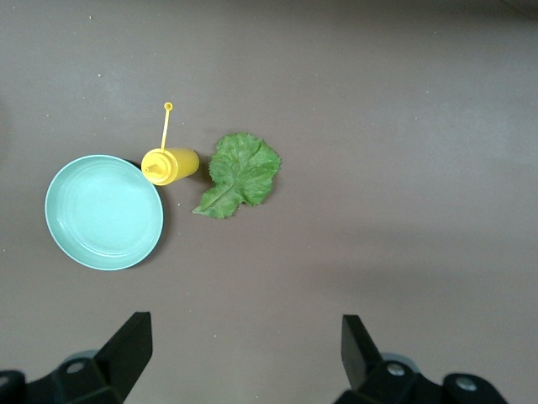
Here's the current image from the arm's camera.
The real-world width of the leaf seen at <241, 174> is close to 11 cm.
